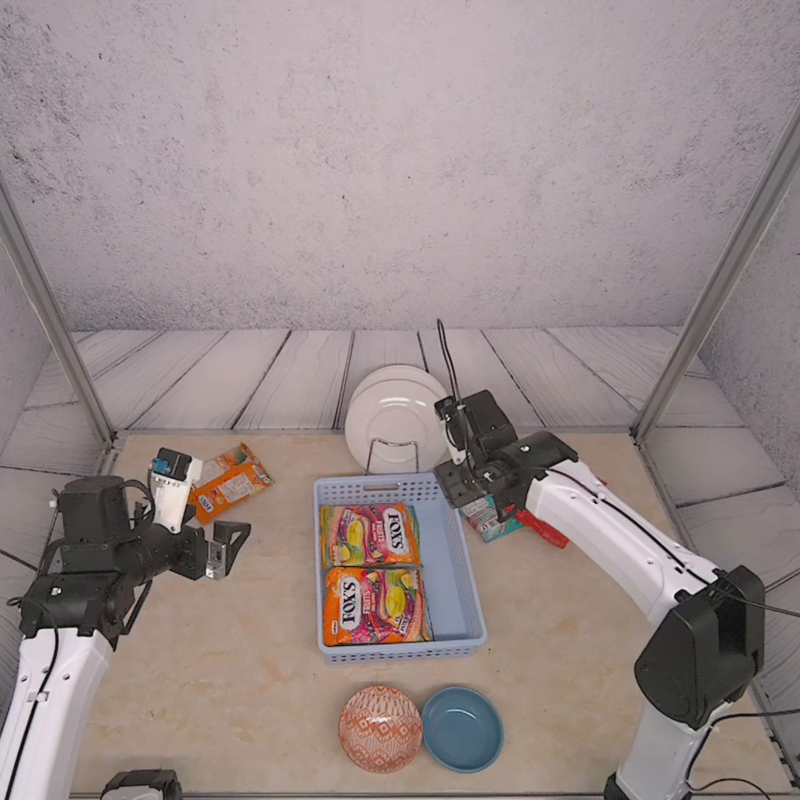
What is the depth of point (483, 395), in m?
0.67
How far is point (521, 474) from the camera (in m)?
0.59
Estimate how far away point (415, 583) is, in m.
0.92
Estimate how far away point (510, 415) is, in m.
1.24
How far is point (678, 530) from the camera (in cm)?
112.6
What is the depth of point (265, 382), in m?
1.16
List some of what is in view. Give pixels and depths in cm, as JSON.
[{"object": "blue bowl", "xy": [462, 728], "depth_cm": 82.7}, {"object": "metal wire plate rack", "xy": [376, 441], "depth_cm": 104.3}]
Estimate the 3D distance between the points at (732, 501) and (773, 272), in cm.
38.4
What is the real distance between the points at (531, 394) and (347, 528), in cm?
50.5
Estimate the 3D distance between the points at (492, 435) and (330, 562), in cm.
42.3
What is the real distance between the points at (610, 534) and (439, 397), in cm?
55.7
